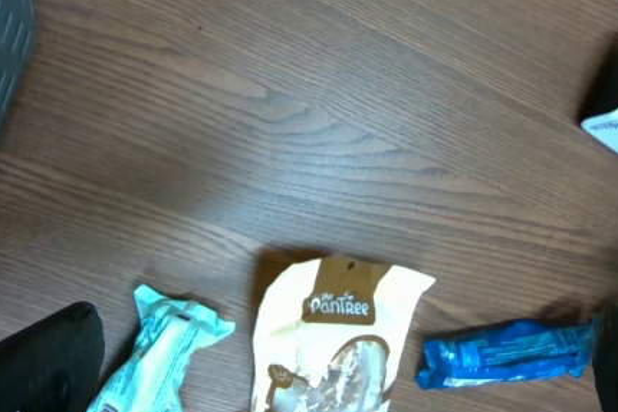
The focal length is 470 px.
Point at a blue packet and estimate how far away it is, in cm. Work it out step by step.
Location: (526, 350)
Opposite edges: (503, 326), (507, 380)
Size in the image = sqrt((507 - 503)**2 + (380 - 326)**2) = 54 px
Physical size ~ 4.9 cm
Distance from the camera = focal length * physical size / size in the image = 470 * 4.9 / 54 = 42.6 cm
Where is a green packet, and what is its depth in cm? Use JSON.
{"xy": [184, 328], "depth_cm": 34.3}
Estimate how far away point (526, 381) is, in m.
0.445
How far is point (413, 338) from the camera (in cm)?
44.4
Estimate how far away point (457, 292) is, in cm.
45.6
